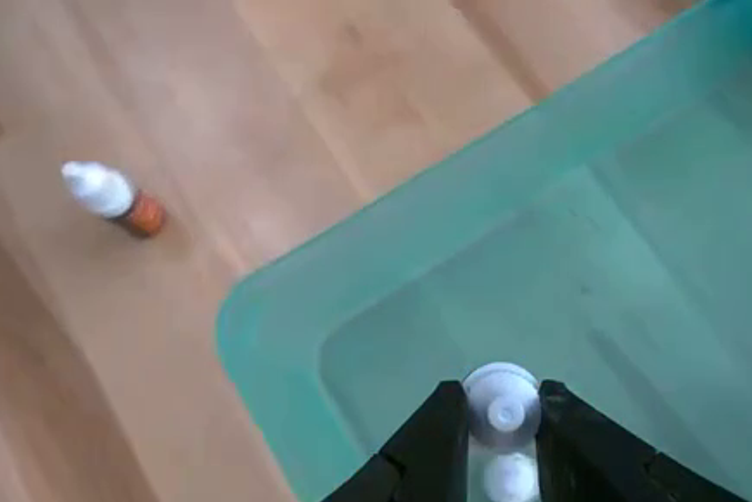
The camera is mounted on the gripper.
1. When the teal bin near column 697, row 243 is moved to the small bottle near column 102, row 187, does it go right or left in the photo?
left
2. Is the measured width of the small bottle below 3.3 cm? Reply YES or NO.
YES.
